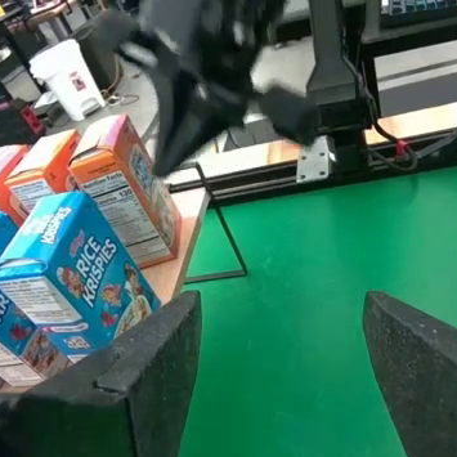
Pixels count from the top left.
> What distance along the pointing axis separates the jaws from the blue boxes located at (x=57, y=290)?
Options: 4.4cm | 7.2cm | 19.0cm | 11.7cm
11.7cm
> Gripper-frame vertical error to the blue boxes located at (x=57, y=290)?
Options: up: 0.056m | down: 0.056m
down: 0.056m
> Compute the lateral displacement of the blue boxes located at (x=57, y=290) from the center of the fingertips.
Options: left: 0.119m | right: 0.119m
left: 0.119m
